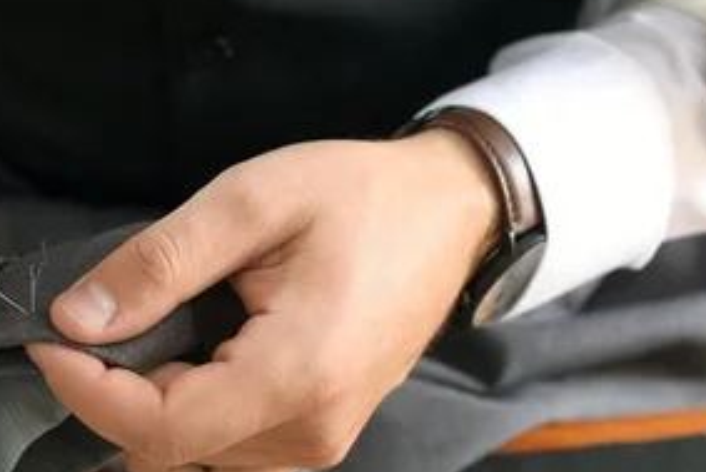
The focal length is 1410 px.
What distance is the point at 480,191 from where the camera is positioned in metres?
0.57

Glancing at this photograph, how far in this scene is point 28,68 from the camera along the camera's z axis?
0.69 m

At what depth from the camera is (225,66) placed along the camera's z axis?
66cm

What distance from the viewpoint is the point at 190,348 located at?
0.51 meters

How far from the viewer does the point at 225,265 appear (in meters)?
0.48

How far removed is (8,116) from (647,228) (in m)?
0.32

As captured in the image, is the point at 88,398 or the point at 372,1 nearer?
the point at 88,398

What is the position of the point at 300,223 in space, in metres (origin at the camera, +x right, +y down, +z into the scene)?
(-0.02, 0.00, 0.50)

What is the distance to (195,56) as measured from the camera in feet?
2.12

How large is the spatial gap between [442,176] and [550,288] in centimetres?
9

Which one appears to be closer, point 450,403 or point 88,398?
point 88,398

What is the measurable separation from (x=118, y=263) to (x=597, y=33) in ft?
0.90

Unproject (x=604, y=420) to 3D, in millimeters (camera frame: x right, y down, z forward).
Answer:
(113, 83, 658)

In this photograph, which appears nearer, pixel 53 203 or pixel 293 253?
pixel 293 253

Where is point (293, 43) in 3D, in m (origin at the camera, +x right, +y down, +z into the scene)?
(-0.03, -0.09, 0.65)

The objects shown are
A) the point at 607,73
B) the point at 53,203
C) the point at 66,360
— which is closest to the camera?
the point at 66,360

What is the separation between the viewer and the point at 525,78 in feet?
1.97

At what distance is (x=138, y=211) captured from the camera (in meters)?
0.74

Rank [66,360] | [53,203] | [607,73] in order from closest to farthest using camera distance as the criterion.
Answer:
1. [66,360]
2. [607,73]
3. [53,203]

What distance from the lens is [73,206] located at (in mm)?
730

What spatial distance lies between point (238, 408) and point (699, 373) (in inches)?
12.0

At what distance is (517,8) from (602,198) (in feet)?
0.50

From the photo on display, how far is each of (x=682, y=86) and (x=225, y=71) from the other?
8.0 inches
